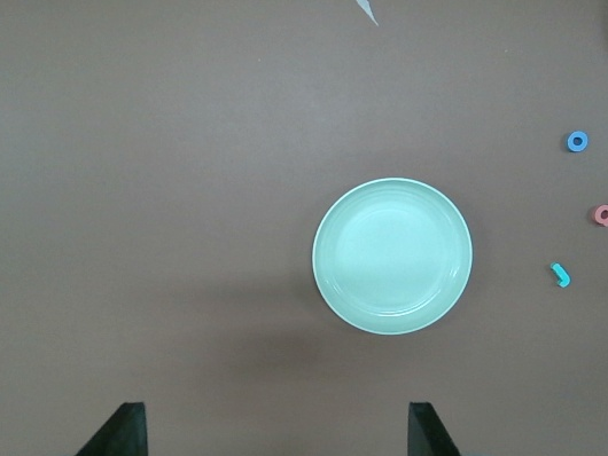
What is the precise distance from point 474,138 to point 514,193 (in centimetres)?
8.7

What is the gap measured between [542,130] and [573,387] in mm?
346

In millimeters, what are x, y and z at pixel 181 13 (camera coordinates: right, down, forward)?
(-149, -262, 548)

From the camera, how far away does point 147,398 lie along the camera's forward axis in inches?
23.56

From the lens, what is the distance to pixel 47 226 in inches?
22.75

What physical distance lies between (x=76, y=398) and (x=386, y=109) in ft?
1.85

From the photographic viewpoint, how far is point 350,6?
54.3 cm

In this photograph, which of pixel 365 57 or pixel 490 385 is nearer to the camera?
pixel 365 57

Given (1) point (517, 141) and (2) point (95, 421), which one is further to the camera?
(2) point (95, 421)

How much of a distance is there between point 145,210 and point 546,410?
0.60 m

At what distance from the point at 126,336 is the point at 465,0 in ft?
1.98

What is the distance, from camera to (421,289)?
1.874 ft

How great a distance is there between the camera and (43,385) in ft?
1.97

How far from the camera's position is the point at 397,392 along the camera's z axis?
1.940 feet

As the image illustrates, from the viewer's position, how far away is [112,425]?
130 mm

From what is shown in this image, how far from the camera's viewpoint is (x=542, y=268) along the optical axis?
0.57 meters

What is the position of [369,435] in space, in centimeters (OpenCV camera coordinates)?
(9.1, 28.6, 59.8)

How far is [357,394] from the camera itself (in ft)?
1.94

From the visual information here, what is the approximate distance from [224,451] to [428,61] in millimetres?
581

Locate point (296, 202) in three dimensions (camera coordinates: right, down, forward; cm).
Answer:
(-0.9, -3.3, 56.9)
